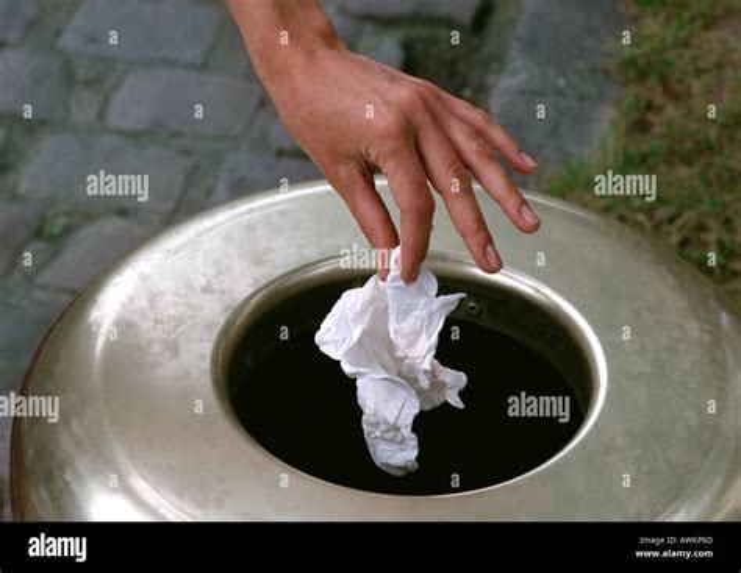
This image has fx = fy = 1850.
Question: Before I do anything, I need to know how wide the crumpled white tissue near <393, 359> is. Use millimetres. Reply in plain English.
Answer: 77 millimeters or so.

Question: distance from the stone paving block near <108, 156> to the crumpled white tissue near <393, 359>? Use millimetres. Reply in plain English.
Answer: They're about 947 millimeters apart.

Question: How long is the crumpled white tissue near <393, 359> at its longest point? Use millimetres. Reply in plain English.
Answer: Somewhere around 126 millimeters.

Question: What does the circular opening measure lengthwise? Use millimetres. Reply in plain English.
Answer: It measures roughly 226 millimeters.

